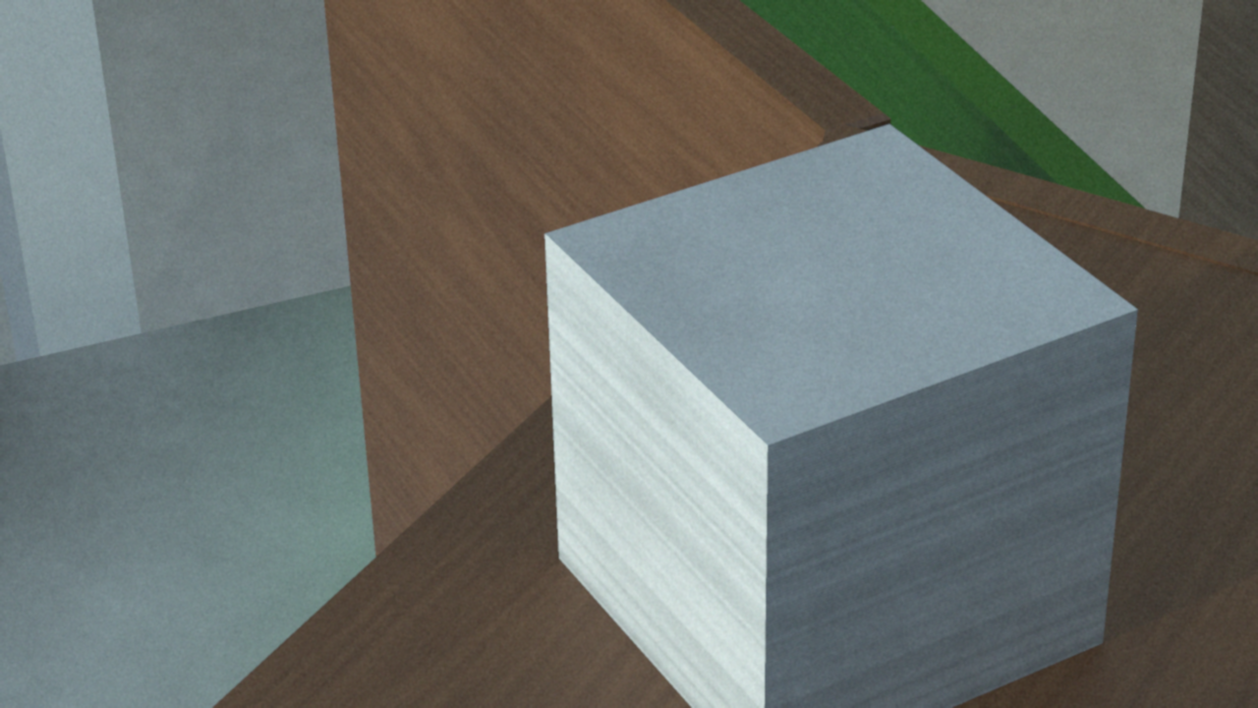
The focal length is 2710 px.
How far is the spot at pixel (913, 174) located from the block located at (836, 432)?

Approx. 56 mm.

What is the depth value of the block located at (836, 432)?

Approx. 311 mm.

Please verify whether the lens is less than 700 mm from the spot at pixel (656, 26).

Yep.

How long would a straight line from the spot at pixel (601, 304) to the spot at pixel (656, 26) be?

Approx. 190 mm.

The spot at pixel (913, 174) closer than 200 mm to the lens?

Nope.

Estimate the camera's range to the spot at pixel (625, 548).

Approx. 352 mm.

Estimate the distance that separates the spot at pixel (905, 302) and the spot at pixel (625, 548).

Approx. 52 mm.

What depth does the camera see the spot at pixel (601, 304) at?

Approx. 335 mm.

